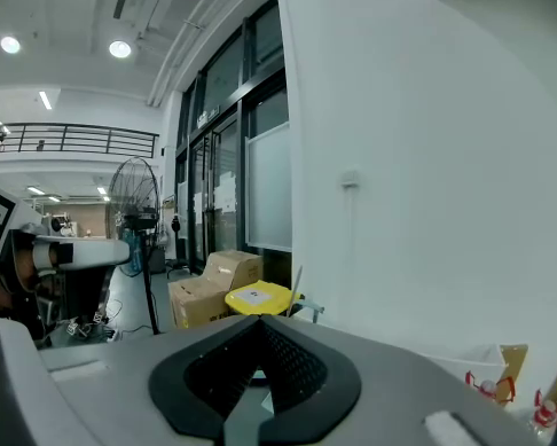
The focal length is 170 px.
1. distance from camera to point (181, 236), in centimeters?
298.4 centimeters
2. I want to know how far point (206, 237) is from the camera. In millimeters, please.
2333 millimeters
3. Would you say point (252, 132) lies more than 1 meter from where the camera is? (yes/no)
Yes
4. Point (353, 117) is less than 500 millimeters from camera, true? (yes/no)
No
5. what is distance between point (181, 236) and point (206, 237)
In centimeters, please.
104.1 centimeters
